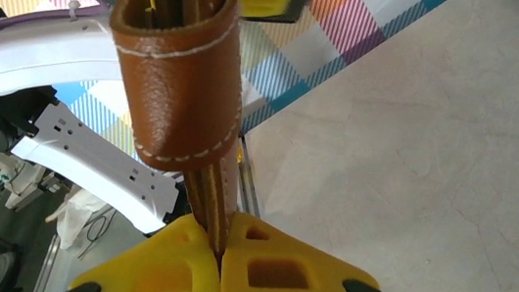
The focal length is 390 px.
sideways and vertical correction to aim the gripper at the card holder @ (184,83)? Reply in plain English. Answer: 6 millimeters left and 49 millimeters up.
